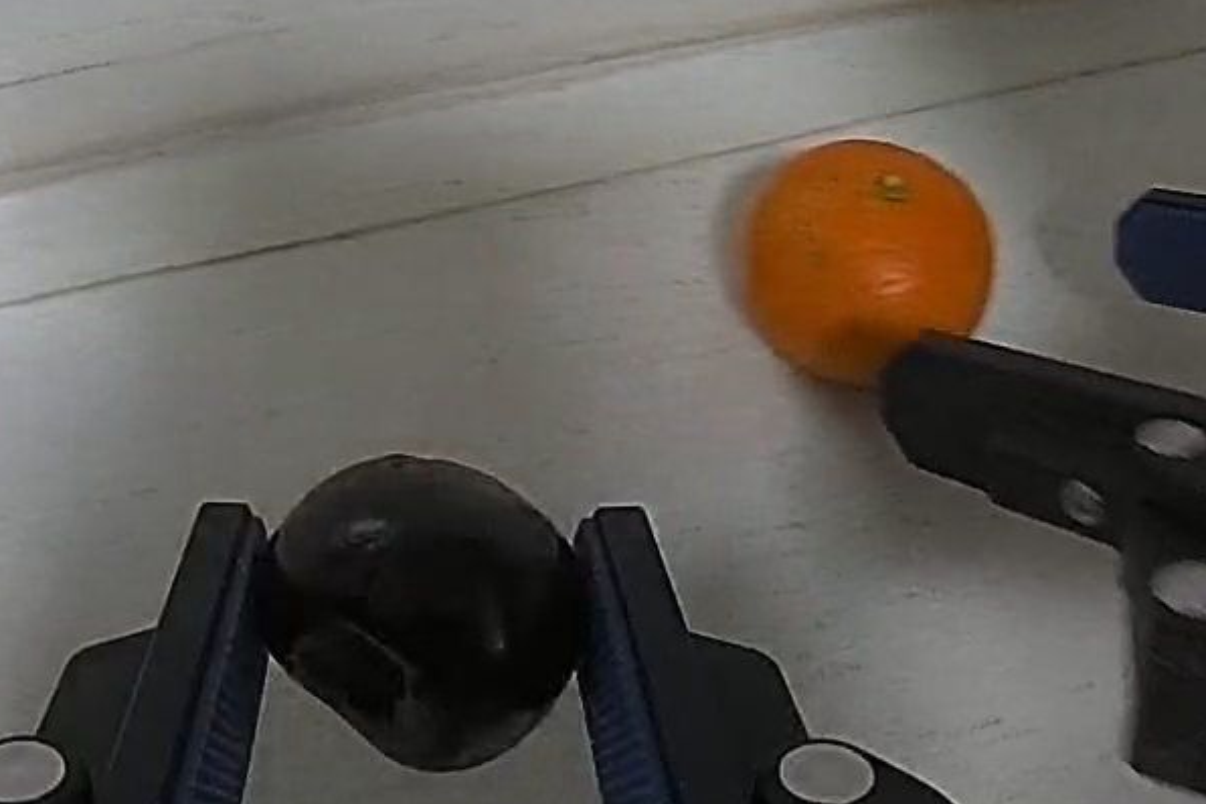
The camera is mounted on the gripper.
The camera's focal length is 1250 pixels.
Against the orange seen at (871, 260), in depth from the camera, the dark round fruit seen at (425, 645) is closer.
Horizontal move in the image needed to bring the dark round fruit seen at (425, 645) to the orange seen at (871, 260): right.
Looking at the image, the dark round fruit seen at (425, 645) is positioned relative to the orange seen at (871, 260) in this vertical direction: down.
